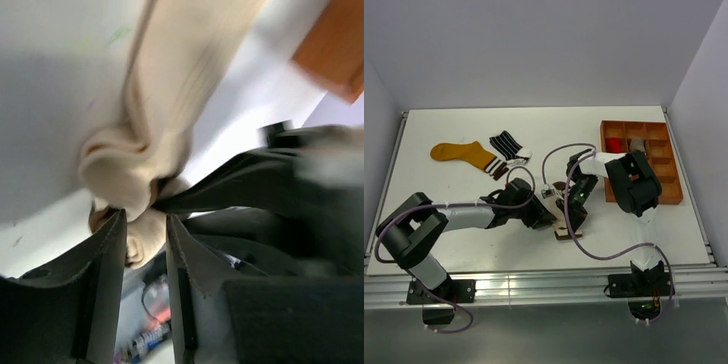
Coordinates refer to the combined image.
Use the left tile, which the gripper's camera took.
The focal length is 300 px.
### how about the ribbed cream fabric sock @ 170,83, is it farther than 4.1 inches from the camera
Yep

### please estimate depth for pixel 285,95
Approximately 14 inches

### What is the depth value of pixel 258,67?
Approximately 10 inches

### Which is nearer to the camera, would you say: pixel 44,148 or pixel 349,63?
Pixel 44,148

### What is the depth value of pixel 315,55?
Approximately 10 inches

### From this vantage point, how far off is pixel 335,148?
Approximately 5 inches

